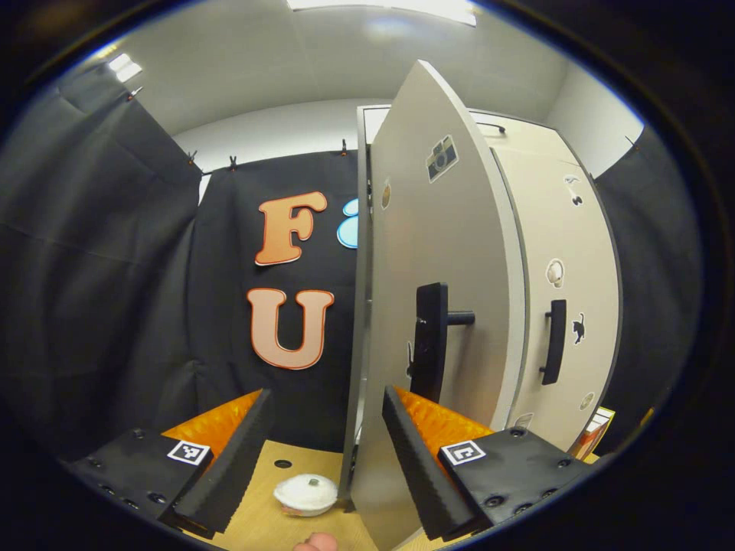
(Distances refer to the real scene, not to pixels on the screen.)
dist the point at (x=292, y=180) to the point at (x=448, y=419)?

39.5 in

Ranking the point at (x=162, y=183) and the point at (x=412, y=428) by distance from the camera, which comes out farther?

the point at (x=162, y=183)

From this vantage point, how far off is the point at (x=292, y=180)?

35.0 in

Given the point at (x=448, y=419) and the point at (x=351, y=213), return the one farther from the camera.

the point at (x=351, y=213)

